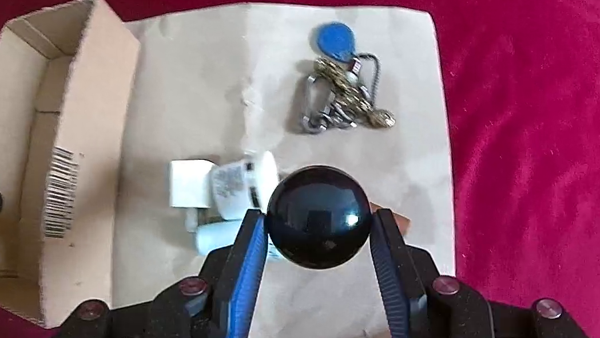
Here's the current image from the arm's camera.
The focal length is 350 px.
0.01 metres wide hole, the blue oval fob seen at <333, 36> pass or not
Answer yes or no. no
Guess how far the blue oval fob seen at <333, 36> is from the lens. around 24.9 centimetres
